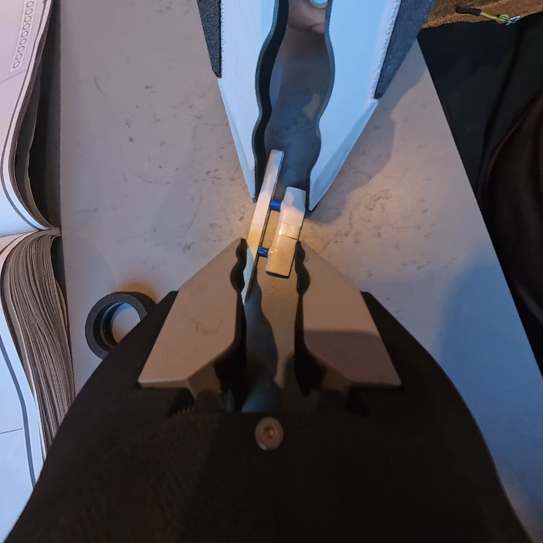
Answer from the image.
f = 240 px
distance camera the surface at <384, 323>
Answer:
About 3.2 inches.
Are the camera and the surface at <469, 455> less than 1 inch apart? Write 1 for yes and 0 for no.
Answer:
0
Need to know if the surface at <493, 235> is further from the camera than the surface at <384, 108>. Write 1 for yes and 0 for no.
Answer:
1
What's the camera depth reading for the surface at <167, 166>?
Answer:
About 6.6 inches.
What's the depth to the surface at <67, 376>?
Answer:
About 6.2 inches.
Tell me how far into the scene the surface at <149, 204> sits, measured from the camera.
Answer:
About 6.6 inches.
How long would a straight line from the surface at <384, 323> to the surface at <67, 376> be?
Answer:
About 7.6 inches.
